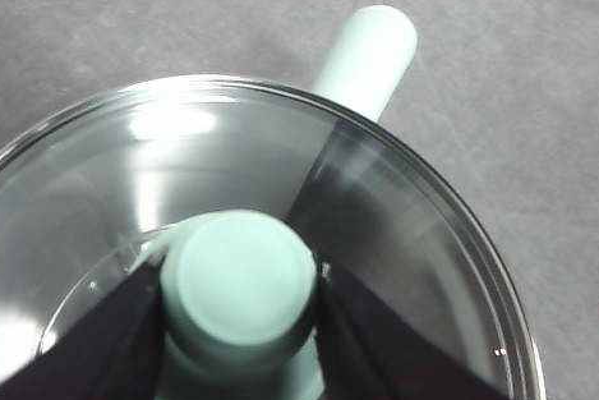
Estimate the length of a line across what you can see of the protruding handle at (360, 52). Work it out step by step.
Real span ~ 2.9 cm
Opposite edges: (337, 40), (401, 75)
Span in pixels = sqrt((401 - 337)**2 + (75 - 40)**2) = 73 px
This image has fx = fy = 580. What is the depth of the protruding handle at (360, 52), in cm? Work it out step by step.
Depth = focal length * real span / span in pixels = 580 * 2.9 / 73 = 23.0 cm
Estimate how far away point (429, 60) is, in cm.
39.3
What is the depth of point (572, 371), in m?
0.292
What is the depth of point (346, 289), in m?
0.100
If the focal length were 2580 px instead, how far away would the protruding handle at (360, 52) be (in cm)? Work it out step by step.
Depth = focal length * real span / span in pixels = 2580 * 2.9 / 73 = 102.5 cm
